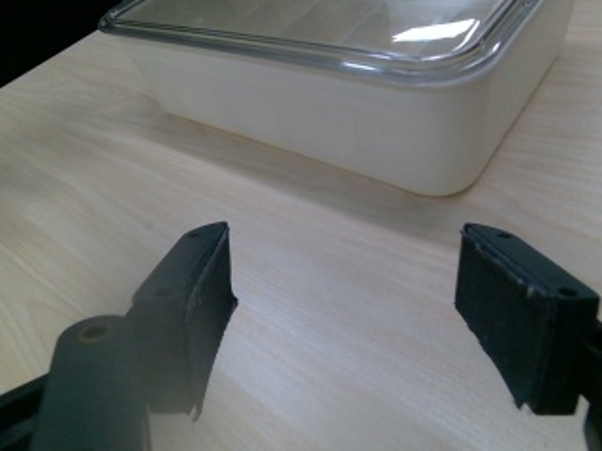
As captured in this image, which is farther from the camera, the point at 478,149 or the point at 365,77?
the point at 478,149

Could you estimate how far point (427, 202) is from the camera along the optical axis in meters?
0.224

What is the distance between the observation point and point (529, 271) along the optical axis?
0.076 meters

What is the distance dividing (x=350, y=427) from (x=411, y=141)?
0.130m

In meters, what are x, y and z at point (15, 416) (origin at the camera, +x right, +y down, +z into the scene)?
(-0.043, 0.029, 0.062)

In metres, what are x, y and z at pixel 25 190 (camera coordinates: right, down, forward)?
(-0.227, -0.029, 0.337)

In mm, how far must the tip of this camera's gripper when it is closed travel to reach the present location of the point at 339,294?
92

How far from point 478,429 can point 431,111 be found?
12.8cm

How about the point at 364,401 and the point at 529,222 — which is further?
the point at 529,222

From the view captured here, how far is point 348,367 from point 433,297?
0.050m

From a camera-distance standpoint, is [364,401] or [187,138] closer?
[364,401]

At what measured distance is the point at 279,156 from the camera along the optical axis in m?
0.282

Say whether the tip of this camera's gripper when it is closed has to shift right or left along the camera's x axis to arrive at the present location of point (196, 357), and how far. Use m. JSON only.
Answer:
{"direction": "left", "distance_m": 0.030}

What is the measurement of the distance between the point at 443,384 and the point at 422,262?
0.060 meters

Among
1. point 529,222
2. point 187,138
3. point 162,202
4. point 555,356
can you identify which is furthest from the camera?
point 187,138

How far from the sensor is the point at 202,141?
0.318m

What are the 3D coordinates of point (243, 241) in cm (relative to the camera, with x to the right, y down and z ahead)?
(-3.3, 0.9, 23.9)

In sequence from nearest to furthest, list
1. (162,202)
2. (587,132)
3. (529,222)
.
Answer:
(529,222) < (587,132) < (162,202)

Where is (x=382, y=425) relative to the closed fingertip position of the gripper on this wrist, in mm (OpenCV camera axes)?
(21, 70, 46)

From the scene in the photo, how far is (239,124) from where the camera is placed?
0.948 feet

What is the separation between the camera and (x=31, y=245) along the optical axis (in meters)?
0.286

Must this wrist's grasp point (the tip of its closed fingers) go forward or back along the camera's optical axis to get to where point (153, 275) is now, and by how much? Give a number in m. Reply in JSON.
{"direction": "back", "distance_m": 0.034}

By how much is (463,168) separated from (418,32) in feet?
0.447

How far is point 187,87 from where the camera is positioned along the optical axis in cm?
29.3

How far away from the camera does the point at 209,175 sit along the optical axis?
288 mm

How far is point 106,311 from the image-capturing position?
23.0 cm

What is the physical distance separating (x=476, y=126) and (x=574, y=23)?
200mm
